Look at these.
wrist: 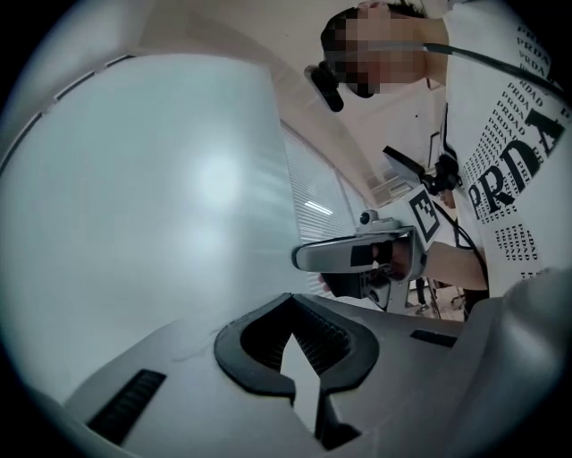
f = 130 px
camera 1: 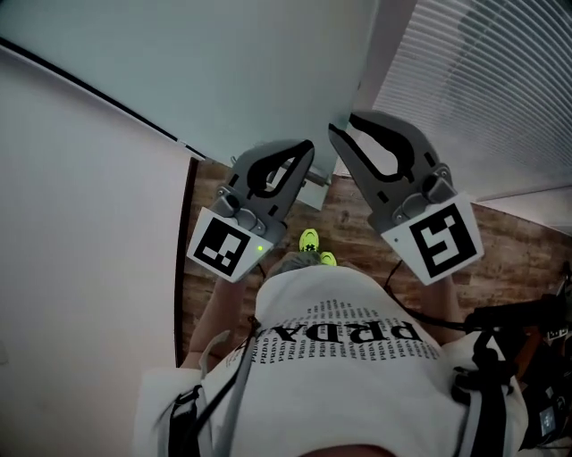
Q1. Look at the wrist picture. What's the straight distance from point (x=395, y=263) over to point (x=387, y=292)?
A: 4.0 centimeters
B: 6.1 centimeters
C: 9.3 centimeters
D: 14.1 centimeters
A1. A

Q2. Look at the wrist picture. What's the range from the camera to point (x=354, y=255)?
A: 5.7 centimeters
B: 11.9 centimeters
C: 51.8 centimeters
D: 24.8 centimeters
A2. B

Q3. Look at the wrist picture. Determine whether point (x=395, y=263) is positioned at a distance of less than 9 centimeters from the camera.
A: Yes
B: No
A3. B

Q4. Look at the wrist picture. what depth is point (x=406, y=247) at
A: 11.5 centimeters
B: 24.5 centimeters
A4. A

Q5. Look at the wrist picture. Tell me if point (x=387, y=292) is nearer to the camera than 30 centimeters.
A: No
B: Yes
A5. B

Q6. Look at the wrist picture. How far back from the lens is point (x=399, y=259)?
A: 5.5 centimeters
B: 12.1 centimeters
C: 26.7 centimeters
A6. B

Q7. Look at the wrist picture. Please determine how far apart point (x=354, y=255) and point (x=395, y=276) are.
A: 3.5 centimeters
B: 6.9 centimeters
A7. B

